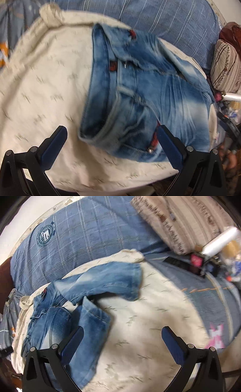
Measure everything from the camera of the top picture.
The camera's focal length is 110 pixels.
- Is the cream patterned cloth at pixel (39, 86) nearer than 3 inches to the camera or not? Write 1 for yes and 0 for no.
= 0
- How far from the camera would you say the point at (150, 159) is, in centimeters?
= 14.8
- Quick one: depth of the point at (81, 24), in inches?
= 9.8
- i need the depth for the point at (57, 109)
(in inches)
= 5.2
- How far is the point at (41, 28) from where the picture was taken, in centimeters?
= 16.9
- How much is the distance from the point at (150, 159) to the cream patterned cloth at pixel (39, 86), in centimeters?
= 21.4
